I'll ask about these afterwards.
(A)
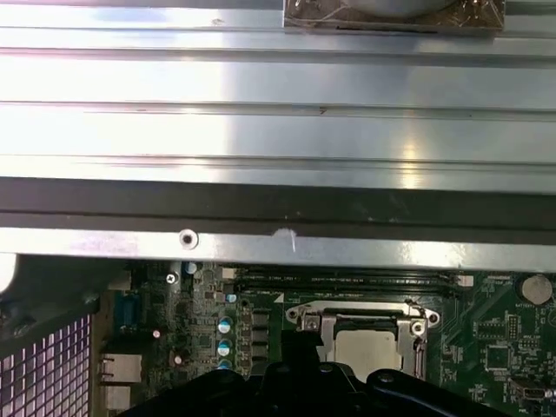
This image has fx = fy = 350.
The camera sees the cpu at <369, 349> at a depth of 0.23 m.
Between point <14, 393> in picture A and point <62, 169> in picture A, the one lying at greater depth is point <62, 169> in picture A.
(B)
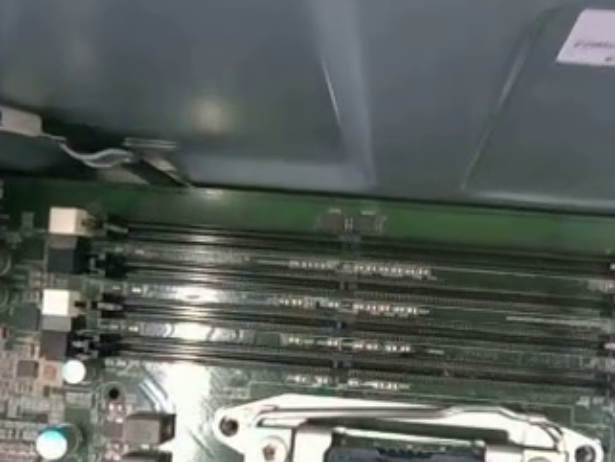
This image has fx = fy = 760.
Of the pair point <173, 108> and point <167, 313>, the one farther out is point <167, 313>.
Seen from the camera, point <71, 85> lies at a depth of 0.15 m.
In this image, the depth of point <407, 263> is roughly 0.20 m.
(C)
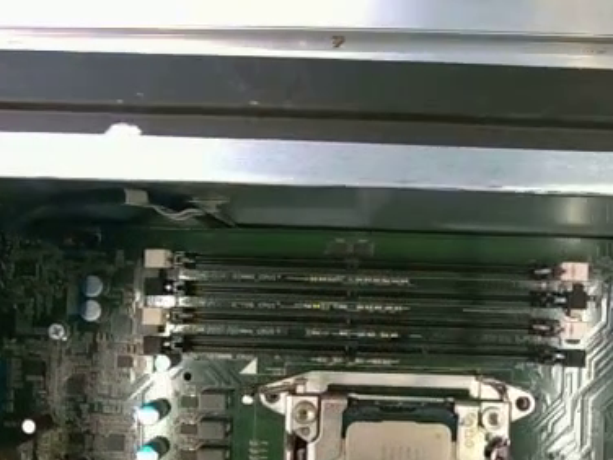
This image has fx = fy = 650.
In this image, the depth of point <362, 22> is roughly 0.28 m.
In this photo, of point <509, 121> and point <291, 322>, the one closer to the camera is point <509, 121>.
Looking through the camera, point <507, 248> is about 0.24 m away.
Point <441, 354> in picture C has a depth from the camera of 0.24 m.
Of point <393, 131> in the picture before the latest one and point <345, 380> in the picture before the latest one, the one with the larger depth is point <345, 380> in the picture before the latest one.
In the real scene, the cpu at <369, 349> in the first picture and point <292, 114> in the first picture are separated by 0.18 m, point to point.
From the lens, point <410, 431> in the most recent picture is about 0.23 m away.
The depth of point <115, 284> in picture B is 0.21 m.
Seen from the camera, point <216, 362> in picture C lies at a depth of 0.25 m.
